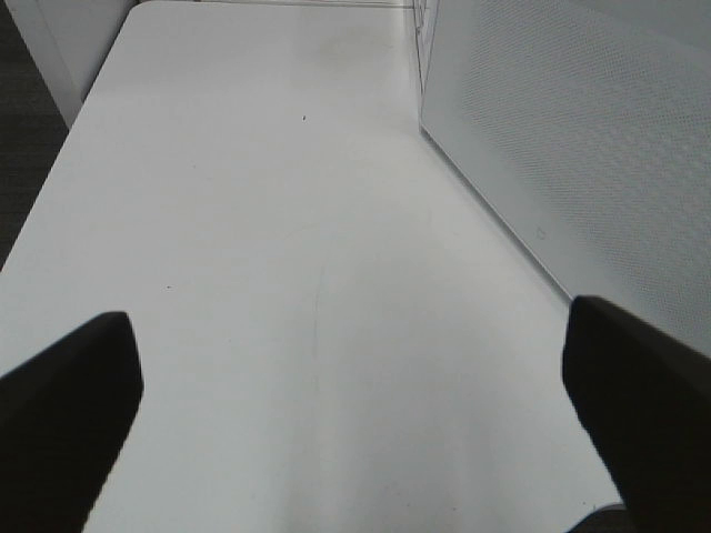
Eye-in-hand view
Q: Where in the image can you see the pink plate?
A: Not in this picture.
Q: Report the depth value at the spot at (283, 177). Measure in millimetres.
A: 515
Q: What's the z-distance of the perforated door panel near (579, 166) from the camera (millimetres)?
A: 367
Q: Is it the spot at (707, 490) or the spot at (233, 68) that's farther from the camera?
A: spot at (233, 68)
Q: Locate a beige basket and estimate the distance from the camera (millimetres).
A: Beige basket not found.
